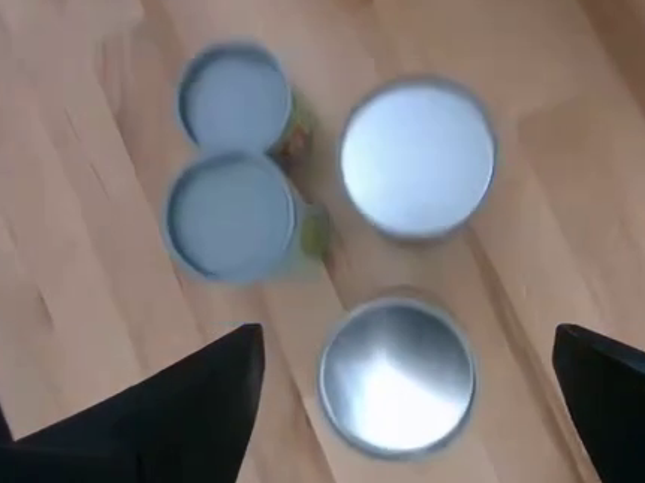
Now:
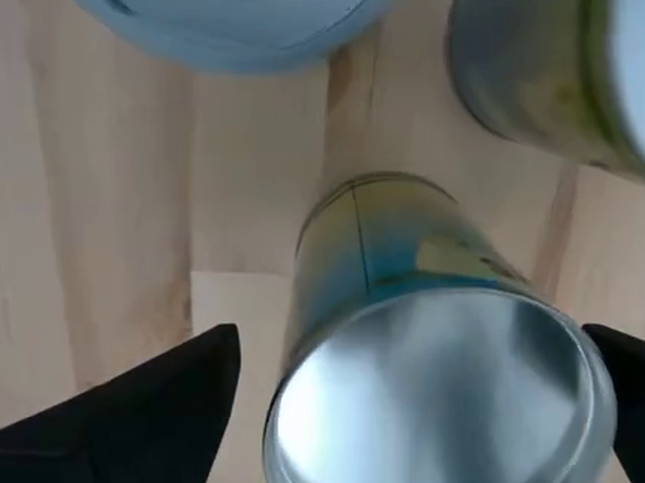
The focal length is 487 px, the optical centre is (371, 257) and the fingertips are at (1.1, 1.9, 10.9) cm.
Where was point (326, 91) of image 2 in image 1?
[326, 272]
